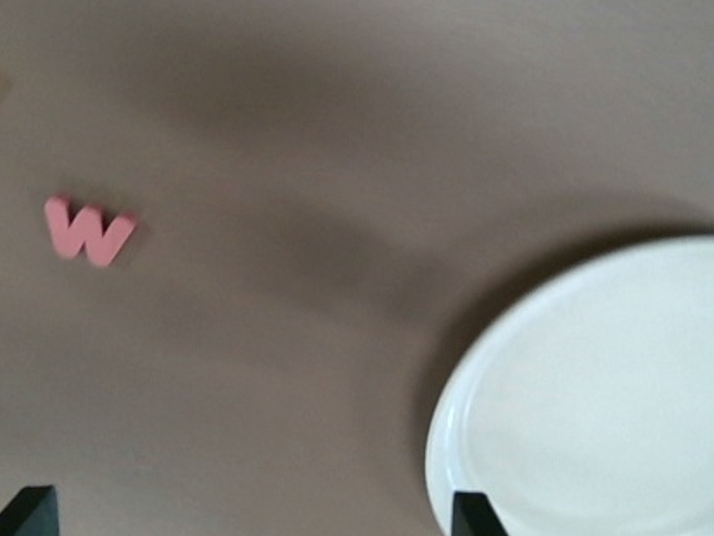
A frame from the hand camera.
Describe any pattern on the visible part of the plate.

No pattern; plain white

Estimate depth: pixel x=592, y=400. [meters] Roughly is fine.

0.30

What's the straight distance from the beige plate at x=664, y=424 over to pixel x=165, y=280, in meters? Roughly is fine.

0.23

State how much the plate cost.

I can't tell the plate's price from the photo.

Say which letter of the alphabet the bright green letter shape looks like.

It's pink, not green; a W

